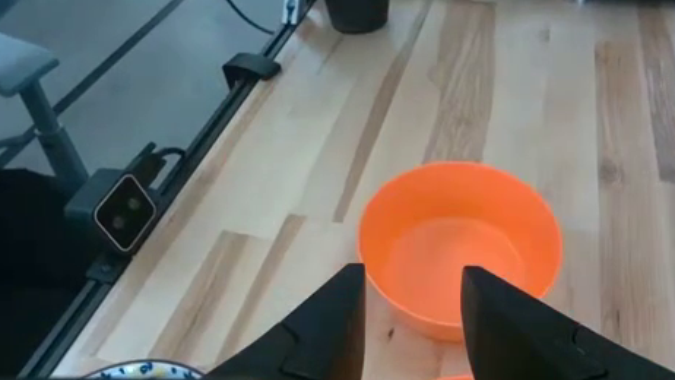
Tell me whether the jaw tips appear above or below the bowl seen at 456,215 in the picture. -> below
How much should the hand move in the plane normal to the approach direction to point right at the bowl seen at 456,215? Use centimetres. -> right 5.1 centimetres, down 7.0 centimetres
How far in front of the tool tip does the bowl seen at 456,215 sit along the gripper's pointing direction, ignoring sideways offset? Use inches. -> 8.5 inches
